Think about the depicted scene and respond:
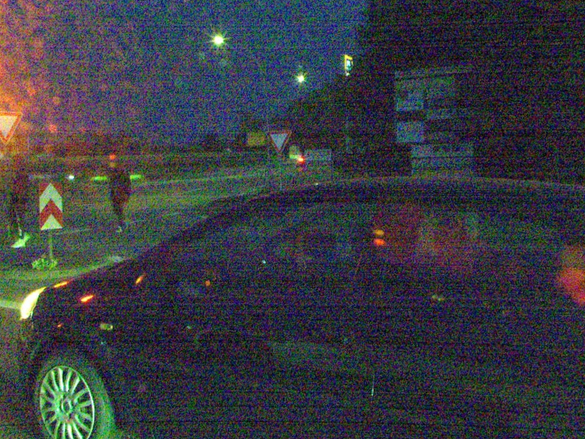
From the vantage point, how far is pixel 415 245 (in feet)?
8.22

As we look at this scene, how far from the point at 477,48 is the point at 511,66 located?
404cm

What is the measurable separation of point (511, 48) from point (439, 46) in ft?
12.8

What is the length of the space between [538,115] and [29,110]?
15.2m

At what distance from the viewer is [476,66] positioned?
24402mm

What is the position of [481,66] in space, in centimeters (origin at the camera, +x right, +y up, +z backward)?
(753, 597, -2441)

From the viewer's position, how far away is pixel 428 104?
30.8 meters

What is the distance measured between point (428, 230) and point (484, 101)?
65.9ft

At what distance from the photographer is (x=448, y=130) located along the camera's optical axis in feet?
85.6

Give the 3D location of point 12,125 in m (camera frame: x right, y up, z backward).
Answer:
(-6.47, 2.07, -13.03)

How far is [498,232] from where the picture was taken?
237 centimetres

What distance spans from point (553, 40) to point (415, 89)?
17.6 feet

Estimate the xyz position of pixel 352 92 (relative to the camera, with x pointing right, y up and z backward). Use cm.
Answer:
(260, 539, -2604)

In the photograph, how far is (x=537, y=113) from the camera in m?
19.6

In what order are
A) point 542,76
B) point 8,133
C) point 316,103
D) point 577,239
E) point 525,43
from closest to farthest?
point 577,239, point 8,133, point 542,76, point 525,43, point 316,103

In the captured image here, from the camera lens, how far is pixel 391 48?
87.6ft

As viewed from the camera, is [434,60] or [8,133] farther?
[434,60]

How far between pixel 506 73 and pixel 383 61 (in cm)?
644

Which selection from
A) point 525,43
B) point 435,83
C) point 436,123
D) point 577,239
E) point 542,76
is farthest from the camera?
point 436,123

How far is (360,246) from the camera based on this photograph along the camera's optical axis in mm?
2744

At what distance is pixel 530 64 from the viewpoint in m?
22.8

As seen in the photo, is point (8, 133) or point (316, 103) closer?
point (8, 133)

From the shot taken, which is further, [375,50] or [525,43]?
[375,50]
